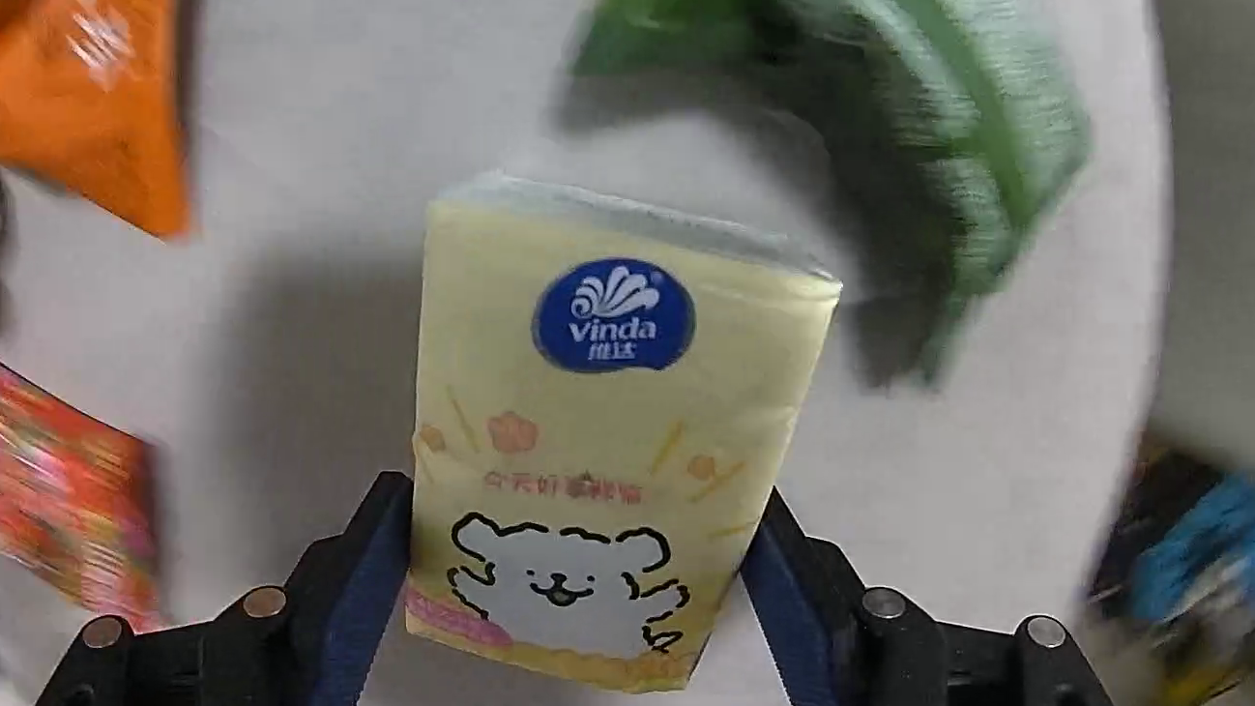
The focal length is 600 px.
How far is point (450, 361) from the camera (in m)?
0.081
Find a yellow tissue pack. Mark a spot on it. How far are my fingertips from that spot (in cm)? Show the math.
Where the fingertips would meet: at (581, 490), depth: about 12.9 cm
Yellow tissue pack: at (616, 368), depth: about 7.8 cm
Forward = object depth - fingertip depth = 7.8 - 12.9 = -5.1 cm
Right of the fingertips: about 0.4 cm
Down from the fingertips: about -3.1 cm
Distance = sqrt(forward^2 + right^2 + down^2) = sqrt((-5.1)^2 + 0.4^2 + (-3.1)^2) = 6.0 cm
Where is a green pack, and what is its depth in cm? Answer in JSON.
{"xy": [939, 73], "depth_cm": 9.2}
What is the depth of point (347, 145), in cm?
12.5
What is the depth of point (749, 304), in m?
0.074
